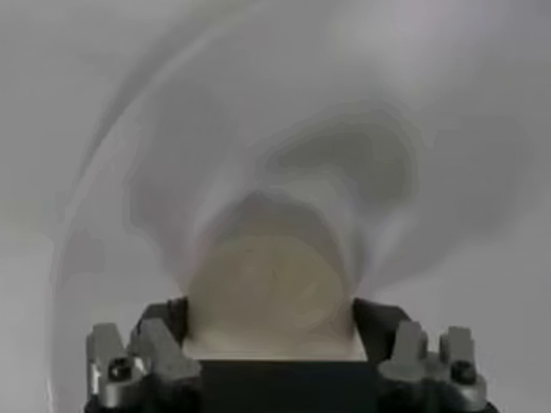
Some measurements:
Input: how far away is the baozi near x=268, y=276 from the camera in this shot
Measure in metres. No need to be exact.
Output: 0.22 metres
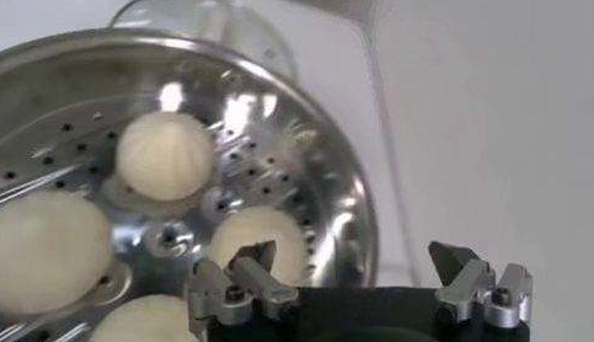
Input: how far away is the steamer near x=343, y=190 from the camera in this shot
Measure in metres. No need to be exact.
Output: 0.34 metres
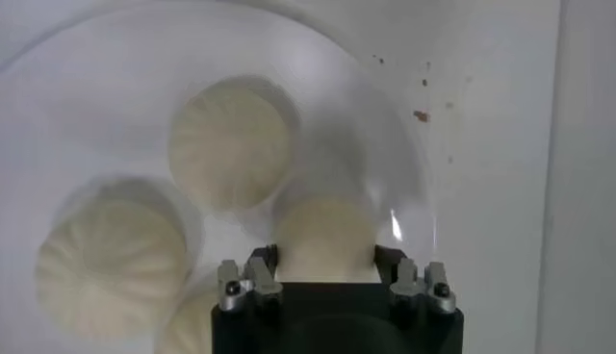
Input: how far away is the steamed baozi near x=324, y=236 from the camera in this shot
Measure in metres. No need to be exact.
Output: 0.21 metres
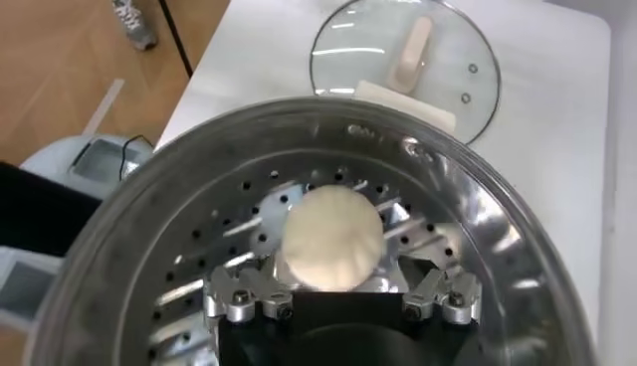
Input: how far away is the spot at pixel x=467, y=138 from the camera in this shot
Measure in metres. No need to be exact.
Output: 0.45 metres
